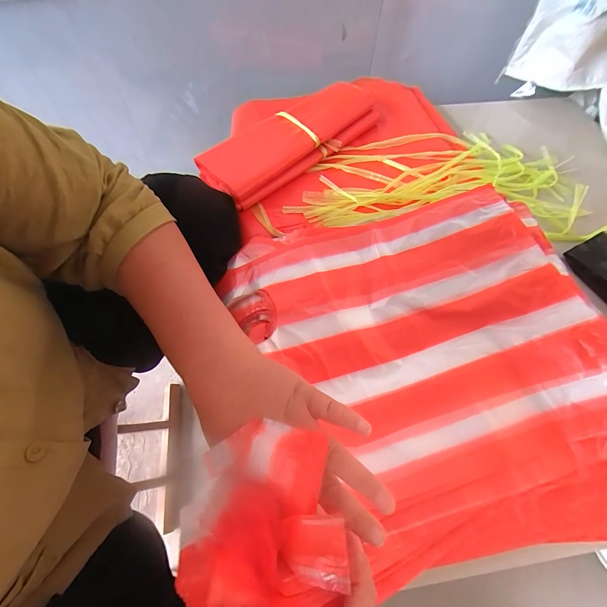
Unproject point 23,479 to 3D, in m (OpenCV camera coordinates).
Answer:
(-0.217, 0.137, 0.219)

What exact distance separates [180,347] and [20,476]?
0.15 meters

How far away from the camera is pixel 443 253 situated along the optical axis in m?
0.36

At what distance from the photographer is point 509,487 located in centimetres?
25.7

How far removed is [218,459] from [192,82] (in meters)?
0.92

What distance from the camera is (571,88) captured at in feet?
2.02

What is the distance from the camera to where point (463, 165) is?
50.8 cm

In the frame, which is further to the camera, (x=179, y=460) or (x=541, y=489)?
(x=179, y=460)

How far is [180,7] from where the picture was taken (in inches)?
22.89

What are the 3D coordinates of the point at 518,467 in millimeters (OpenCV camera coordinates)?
(200, 153, 263)

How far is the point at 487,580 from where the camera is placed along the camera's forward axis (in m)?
0.58

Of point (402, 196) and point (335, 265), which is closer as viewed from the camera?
point (335, 265)

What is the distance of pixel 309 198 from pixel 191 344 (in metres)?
0.34

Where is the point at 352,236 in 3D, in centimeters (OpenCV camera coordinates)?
(6.7, -9.1, 38.3)

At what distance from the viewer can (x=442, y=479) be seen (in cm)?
25.6

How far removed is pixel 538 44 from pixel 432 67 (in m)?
0.21

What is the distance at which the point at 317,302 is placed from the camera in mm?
339

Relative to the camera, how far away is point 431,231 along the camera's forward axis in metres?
0.37

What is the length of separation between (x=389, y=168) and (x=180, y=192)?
37.1cm

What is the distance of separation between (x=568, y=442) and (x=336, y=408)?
0.25 m

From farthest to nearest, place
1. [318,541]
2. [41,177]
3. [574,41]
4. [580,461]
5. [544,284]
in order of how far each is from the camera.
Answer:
[574,41] > [544,284] > [580,461] > [41,177] > [318,541]

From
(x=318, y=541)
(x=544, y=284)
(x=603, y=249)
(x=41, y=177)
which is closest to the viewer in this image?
(x=318, y=541)

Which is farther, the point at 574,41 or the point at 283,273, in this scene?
the point at 574,41
